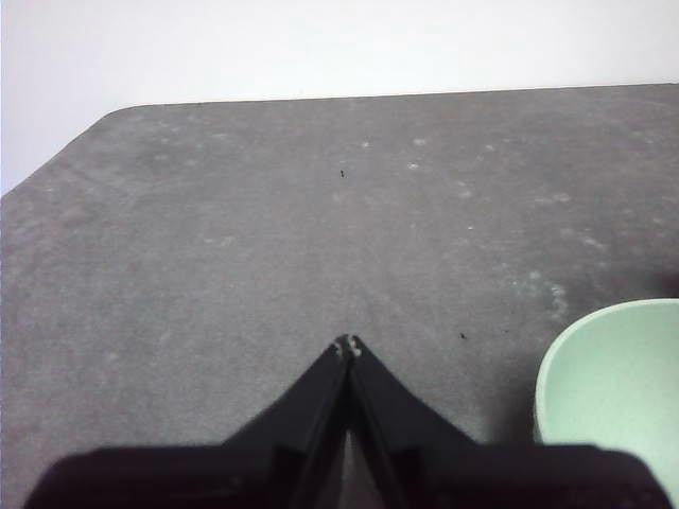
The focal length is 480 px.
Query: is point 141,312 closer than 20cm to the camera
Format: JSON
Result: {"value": false}
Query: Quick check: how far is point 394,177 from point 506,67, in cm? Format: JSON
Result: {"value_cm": 36.6}
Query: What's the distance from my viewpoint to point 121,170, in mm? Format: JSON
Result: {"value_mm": 555}
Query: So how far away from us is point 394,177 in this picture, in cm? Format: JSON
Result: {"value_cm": 51.0}
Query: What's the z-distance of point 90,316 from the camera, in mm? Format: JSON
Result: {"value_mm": 338}
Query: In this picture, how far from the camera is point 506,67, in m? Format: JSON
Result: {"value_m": 0.742}
